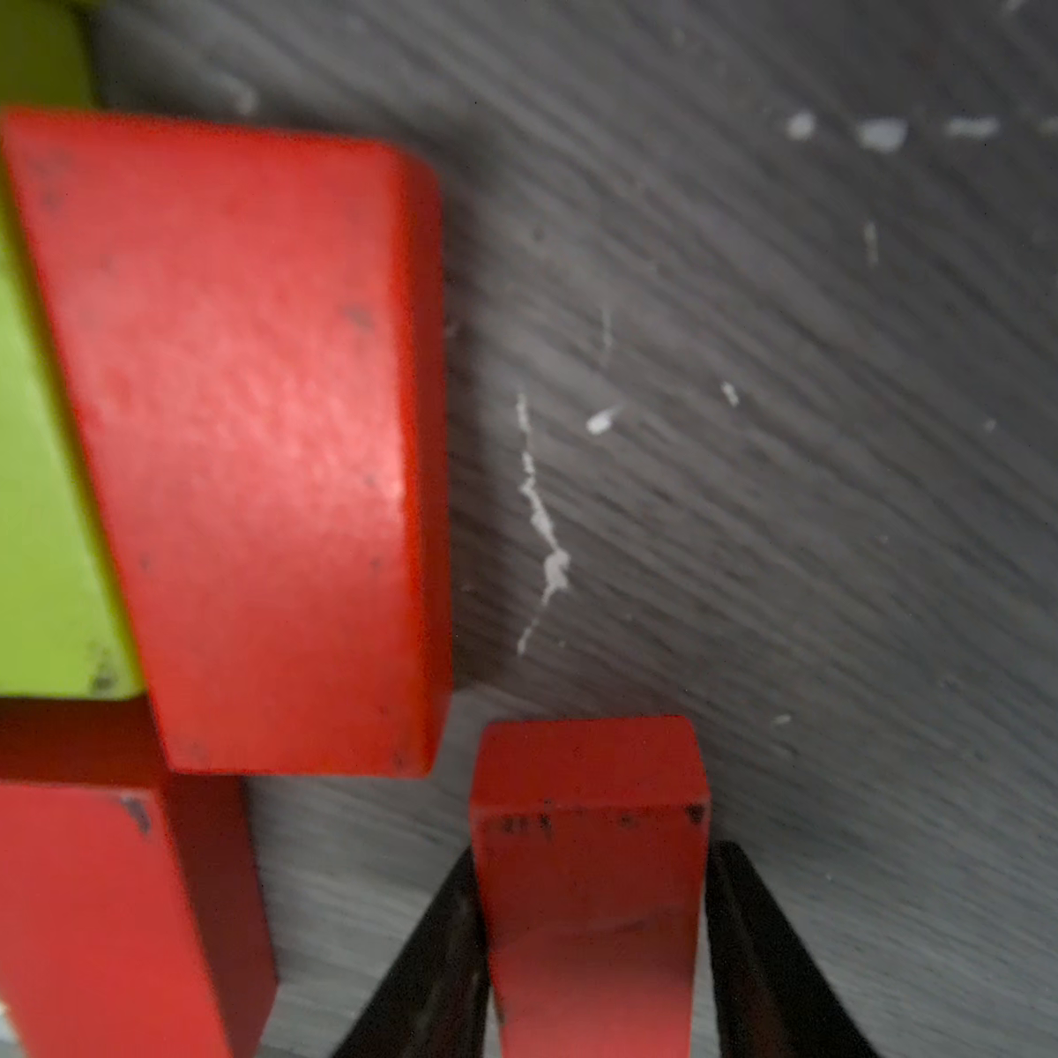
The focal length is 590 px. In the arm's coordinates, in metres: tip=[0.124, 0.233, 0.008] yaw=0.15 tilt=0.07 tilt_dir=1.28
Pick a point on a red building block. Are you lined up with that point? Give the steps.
Red building block: at (551, 887)
Spot straight below the gripper: (618, 871)
Error right in the image: about -0.009 m
Error up in the image: about 0.014 m (as if seen from straight overhead; perspective puts the point's pixel below the landing spot)
Image right, in the arm's axes = (cos(yaw), sin(yaw)) = (cos(0.15), sin(0.15)) = (0.989, 0.149)
Image up, in the arm's axes = (-sin(yaw), cos(yaw)) = (-0.149, 0.989)
Move = error right * image right + error up * image up = -0.009 * (0.989, 0.149) + 0.014 * (-0.149, 0.989) = (-0.011, 0.013) m
New position = tip + move = (0.124, 0.233) + (-0.011, 0.013) = (0.113, 0.246) m
Length of the move = sqrt((-0.011)^2 + 0.013^2) = 0.017 m
Lined up (within 0.02 m)? 0.017 < 0.02, so yes
